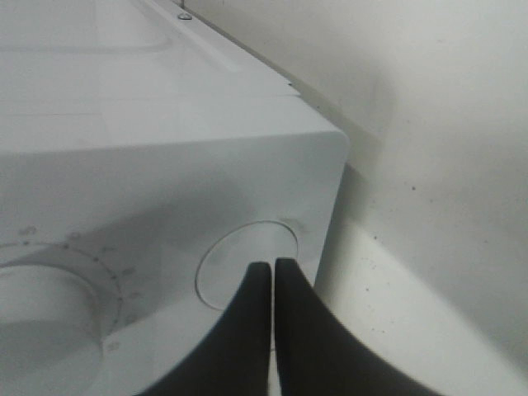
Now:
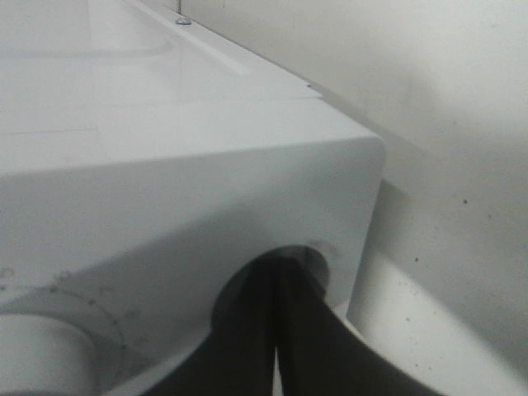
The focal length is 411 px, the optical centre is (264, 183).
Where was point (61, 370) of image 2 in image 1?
[72, 309]
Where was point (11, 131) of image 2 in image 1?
[32, 116]
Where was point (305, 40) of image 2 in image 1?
[290, 39]
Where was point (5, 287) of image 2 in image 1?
[28, 242]
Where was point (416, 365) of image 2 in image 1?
[372, 329]
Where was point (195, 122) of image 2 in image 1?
[186, 113]
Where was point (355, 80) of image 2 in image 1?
[331, 79]
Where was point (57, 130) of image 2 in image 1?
[70, 117]
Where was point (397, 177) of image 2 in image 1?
[362, 167]
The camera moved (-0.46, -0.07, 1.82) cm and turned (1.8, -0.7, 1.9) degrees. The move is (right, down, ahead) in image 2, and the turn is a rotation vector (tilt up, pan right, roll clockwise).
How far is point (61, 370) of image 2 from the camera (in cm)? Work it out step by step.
Match in image 1: (72, 309)
Lens distortion: small
With the camera's turn undone = (72, 309) rotated by (-1.8, 0.7, -1.9) degrees = (81, 329)
Parallax in y = 329 − 370 = -41 px
Pixels from centre = 329 − 183 = 146 px
Depth = (focal length × move down − pixels from centre × move ahead) ÷ parallax = (411 × (-0.07) − 146 × 1.82) ÷ (-41) = (-28.77 − 265.72) ÷ (-41) = -294.49 ÷ (-41) = 7.2 cm
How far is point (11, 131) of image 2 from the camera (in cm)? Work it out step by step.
Match in image 1: (32, 116)
Lens distortion: small
With the camera's turn undone = (32, 116) rotated by (-1.8, 0.7, -1.9) degrees = (38, 137)
Parallax in x = 38 − 11 = 27 px
Pixels from centre = 38 − 264 = -226 px
Depth = (focal length × move right − pixels from centre × move ahead) ÷ parallax = (411 × (-0.46) − (-226) × 1.82) ÷ 27 = (-189.06 − (-411.32)) ÷ 27 = 222.26 ÷ 27 = 8.2 cm
